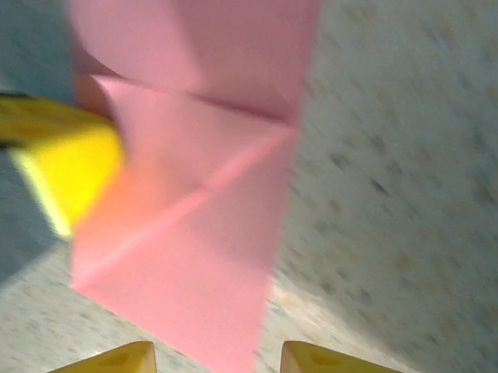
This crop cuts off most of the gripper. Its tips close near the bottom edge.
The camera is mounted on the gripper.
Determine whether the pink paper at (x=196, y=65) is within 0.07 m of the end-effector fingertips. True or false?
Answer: false
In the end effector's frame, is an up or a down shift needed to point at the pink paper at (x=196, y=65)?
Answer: up
